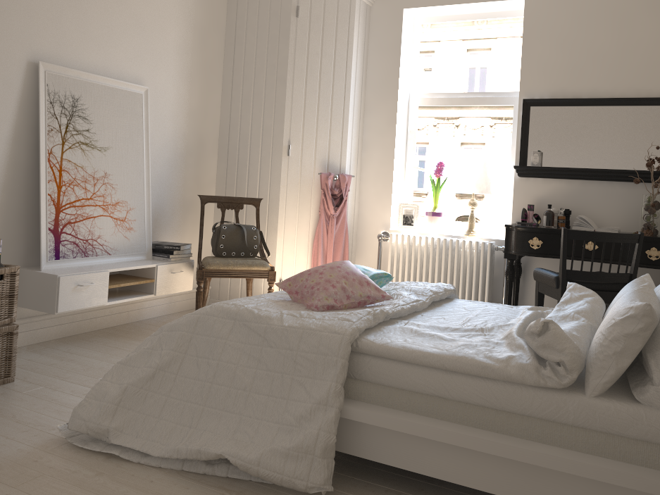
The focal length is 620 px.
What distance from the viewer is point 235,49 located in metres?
4.82

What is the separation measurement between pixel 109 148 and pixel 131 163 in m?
0.20

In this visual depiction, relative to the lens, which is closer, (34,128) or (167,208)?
(34,128)

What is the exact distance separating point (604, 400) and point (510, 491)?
15.4 inches

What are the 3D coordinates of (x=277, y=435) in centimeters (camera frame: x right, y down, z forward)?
(-17, 61, 212)

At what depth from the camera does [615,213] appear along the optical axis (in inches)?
167

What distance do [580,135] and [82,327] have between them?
140 inches

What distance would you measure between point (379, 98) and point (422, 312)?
2.70m

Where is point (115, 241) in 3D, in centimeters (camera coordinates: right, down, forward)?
(-135, -4, 392)

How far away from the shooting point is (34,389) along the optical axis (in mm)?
2913

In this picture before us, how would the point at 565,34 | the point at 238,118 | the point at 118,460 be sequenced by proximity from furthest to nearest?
1. the point at 238,118
2. the point at 565,34
3. the point at 118,460

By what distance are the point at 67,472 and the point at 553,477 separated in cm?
154

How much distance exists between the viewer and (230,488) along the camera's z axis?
2113 millimetres

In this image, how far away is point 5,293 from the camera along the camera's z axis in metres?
3.00

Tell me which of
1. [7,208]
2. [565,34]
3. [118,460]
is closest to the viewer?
[118,460]

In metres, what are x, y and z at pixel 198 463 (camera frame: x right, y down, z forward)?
(-0.45, 0.73, 2.21)

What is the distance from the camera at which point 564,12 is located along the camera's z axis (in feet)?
14.1

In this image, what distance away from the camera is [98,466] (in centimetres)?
221

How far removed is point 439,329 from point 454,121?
9.73ft

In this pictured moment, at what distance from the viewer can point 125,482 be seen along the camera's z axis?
211 cm

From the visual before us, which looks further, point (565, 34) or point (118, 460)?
point (565, 34)

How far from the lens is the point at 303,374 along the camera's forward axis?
2.17 m

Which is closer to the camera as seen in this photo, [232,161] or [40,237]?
[40,237]
